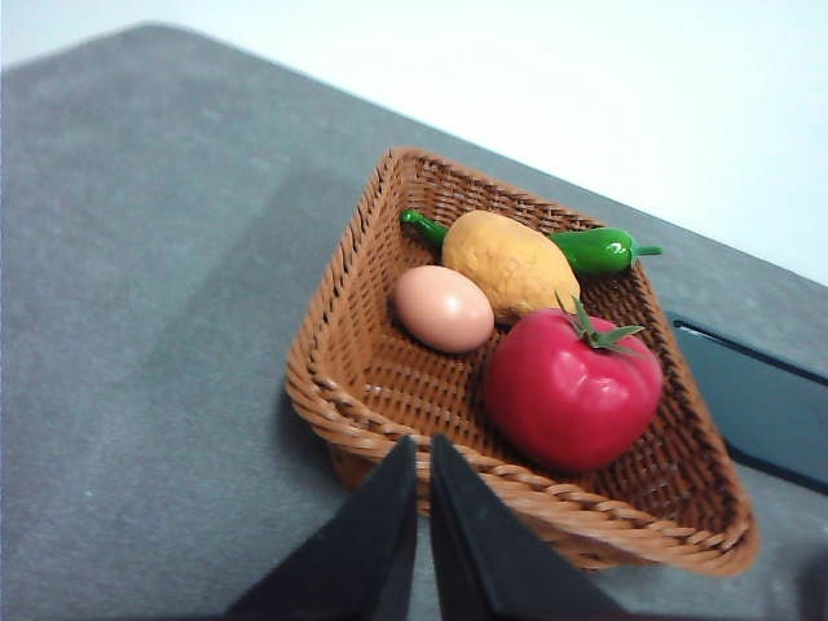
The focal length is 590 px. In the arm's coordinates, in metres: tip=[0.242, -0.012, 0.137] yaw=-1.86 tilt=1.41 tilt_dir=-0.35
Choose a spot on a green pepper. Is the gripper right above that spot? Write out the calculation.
Green pepper: at (593, 251)
Going straight down, the gripper lands: below the image
Error right in the image ~ 0.133 m
Error up in the image ~ 0.274 m
Image right, in the arm's axes = (cos(yaw), sin(yaw)) = (cos(-1.86), sin(-1.86)) = (-0.285, -0.958)
Image up, in the arm's axes = (-sin(yaw), cos(yaw)) = (0.958, -0.285)
Move = error right * image right + error up * image up = 0.133 * (-0.285, -0.958) + 0.274 * (0.958, -0.285) = (0.225, -0.206) m
Goal = tip + move = (0.242, -0.012) + (0.225, -0.206) = (0.467, -0.218) m
Length of the move = sqrt(0.225**2 + (-0.206)**2) = 0.305 m
Lined up (within 0.02 m)? 0.305 >= 0.02, so no
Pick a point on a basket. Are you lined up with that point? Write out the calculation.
Basket: at (668, 503)
Going straight down, the gripper lands: below the image
Error right in the image ~ 0.142 m
Error up in the image ~ 0.093 m
Image right, in the arm's axes = (cos(yaw), sin(yaw)) = (cos(-1.86), sin(-1.86)) = (-0.285, -0.958)
Image up, in the arm's axes = (-sin(yaw), cos(yaw)) = (0.958, -0.285)
Move = error right * image right + error up * image up = 0.142 * (-0.285, -0.958) + 0.093 * (0.958, -0.285) = (0.049, -0.163) m
Goal = tip + move = (0.242, -0.012) + (0.049, -0.163) = (0.291, -0.175) m
Length of the move = sqrt(0.049**2 + (-0.163)**2) = 0.170 m
Lined up (within 0.02 m)? 0.170 >= 0.02, so no
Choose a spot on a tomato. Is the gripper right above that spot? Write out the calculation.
Tomato: at (573, 401)
Going straight down, the gripper lands: below the image
Error right in the image ~ 0.084 m
Error up in the image ~ 0.106 m
Image right, in the arm's axes = (cos(yaw), sin(yaw)) = (cos(-1.86), sin(-1.86)) = (-0.285, -0.958)
Image up, in the arm's axes = (-sin(yaw), cos(yaw)) = (0.958, -0.285)
Move = error right * image right + error up * image up = 0.084 * (-0.285, -0.958) + 0.106 * (0.958, -0.285) = (0.078, -0.111) m
Goal = tip + move = (0.242, -0.012) + (0.078, -0.111) = (0.320, -0.123) m
Length of the move = sqrt(0.078**2 + (-0.111)**2) = 0.136 m
Lined up (within 0.02 m)? 0.136 >= 0.02, so no
